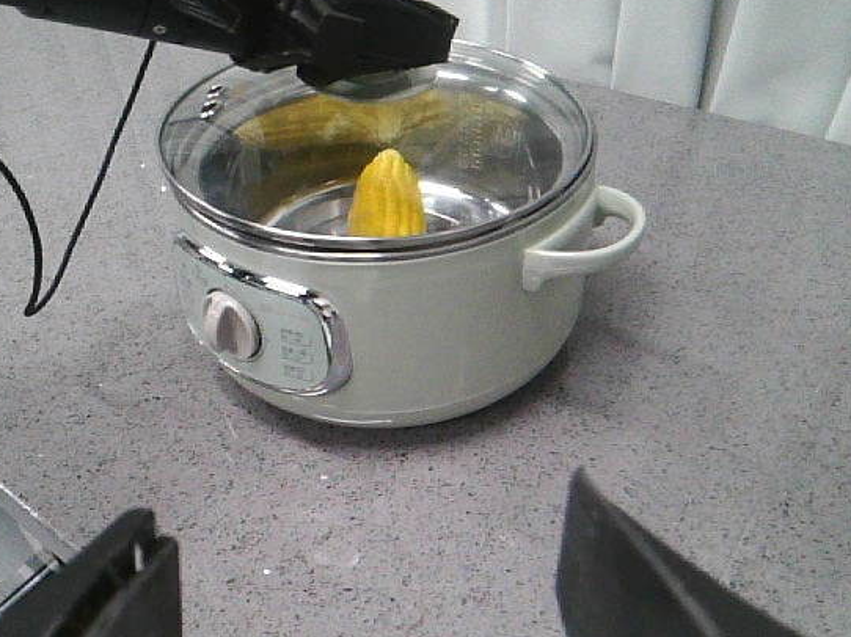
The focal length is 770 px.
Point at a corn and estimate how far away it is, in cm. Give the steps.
Pixel: (387, 209)
Edge pixels: (355, 192), (420, 192)
Size in pixels = 420 - 355 = 65 px
Real size ~ 4.0 cm
Depth = focal length * real size / size in pixels = 770 * 4.0 / 65 = 47.4 cm
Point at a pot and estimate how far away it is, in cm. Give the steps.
Pixel: (413, 330)
Edge pixels: (176, 263), (640, 209)
Size in pixels = sqrt((640 - 176)**2 + (263 - 209)**2) = 467 px
Real size ~ 24.0 cm
Depth = focal length * real size / size in pixels = 770 * 24.0 / 467 = 39.6 cm
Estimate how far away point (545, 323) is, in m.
0.414
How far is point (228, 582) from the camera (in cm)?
38.5
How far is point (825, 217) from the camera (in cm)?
57.9
